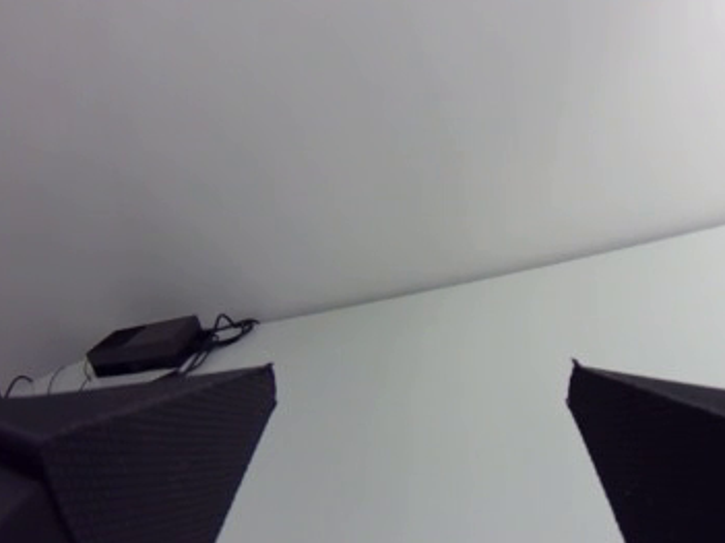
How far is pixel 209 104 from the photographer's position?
0.769m

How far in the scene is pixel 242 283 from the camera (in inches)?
35.06

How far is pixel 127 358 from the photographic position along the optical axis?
2.654 ft

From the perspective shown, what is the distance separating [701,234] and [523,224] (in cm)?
34.3

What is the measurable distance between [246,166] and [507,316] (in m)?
0.507

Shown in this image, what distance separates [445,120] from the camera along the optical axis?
0.725 metres

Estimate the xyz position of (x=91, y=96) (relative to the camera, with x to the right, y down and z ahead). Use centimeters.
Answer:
(-56.0, -34.4, 79.2)

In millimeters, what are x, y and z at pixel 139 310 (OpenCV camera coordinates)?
(-496, 89, 955)

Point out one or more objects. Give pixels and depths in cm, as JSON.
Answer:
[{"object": "black box", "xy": [153, 345], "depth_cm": 79.4}]

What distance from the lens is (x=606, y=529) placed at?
26.8cm

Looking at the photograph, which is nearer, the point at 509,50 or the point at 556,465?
the point at 556,465

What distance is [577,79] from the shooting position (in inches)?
26.13

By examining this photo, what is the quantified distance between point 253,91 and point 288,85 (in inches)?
2.54

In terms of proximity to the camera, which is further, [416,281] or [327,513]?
[416,281]

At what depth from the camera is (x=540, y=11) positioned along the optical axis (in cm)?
63.2

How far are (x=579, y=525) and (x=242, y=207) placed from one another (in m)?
0.730

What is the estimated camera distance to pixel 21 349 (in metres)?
1.088
